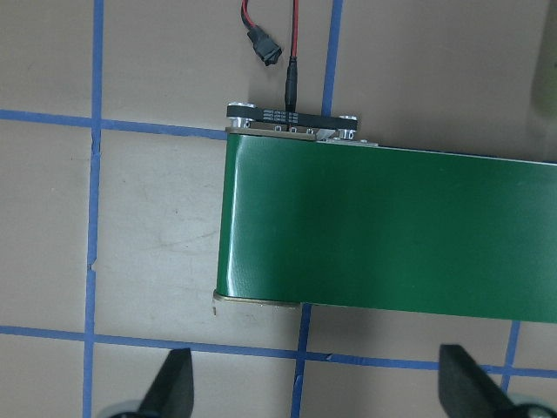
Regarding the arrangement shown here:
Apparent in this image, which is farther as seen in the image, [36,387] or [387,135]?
[36,387]

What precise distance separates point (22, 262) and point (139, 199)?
0.149 m

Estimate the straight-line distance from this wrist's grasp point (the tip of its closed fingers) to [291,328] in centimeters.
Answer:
30.6

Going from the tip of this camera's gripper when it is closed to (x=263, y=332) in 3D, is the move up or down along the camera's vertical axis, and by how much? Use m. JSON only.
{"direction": "down", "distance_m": 0.080}

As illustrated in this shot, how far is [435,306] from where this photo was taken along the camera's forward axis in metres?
0.379

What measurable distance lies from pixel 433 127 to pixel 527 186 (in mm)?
109

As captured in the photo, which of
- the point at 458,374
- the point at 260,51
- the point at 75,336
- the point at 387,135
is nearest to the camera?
the point at 458,374

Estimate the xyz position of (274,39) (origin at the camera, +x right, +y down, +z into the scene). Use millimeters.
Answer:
(-6, -174, 411)

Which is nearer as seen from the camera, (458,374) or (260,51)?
(458,374)

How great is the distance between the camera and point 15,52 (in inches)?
16.17

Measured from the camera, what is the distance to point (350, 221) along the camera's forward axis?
14.50 inches

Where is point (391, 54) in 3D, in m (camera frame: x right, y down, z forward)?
(0.113, -0.161, 0.415)

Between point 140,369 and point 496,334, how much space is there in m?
0.408

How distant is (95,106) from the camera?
1.376 feet

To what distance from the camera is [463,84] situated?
420mm

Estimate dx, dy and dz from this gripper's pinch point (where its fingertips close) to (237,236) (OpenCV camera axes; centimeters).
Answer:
(-5.2, -3.4, 20.8)

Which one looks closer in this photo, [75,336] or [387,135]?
[387,135]

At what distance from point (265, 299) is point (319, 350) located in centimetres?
13.0

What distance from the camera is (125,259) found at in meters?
0.443

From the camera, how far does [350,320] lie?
1.495ft

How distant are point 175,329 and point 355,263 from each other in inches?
8.75

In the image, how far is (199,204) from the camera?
0.435m

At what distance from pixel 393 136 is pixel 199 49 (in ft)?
0.723

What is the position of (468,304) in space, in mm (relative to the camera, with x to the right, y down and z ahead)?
(177, 88, 380)

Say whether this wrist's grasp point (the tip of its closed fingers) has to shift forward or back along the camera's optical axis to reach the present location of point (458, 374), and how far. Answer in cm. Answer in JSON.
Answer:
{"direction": "back", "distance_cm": 3.2}

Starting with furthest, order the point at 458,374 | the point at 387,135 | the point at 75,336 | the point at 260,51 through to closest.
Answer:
the point at 75,336 → the point at 387,135 → the point at 260,51 → the point at 458,374

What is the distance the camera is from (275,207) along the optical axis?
0.365 metres
